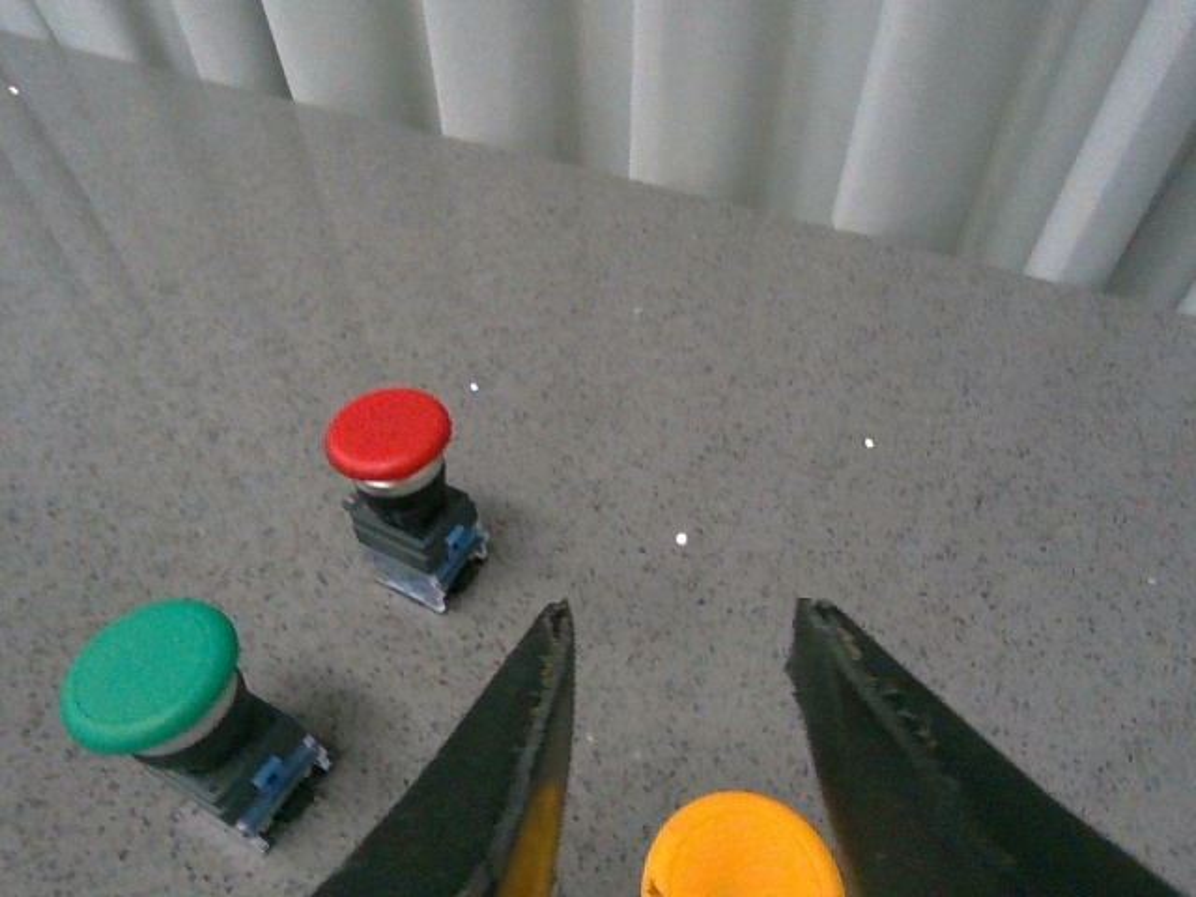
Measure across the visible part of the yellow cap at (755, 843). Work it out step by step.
Real size ≈ 3.3 cm
Edges: (653, 843), (825, 843)
Size in the image = 825 − 653 = 172 px
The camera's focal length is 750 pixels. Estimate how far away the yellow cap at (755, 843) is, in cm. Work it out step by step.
Distance from the camera = focal length × real size ÷ size in the image = 750 × 3.3 ÷ 172 = 14.4 cm
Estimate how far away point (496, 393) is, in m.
0.351
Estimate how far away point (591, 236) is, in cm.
44.7
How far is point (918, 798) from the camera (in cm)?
6.7
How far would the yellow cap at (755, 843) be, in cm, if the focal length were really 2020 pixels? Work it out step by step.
Distance from the camera = focal length × real size ÷ size in the image = 2020 × 3.3 ÷ 172 = 38.8 cm
